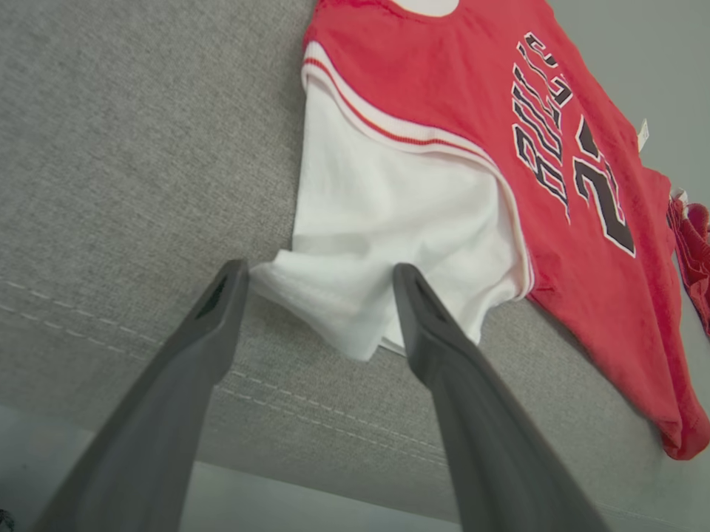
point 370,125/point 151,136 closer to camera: point 151,136
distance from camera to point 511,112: 220 mm
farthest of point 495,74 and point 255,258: point 495,74
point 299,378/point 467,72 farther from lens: point 467,72
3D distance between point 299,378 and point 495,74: 204 mm
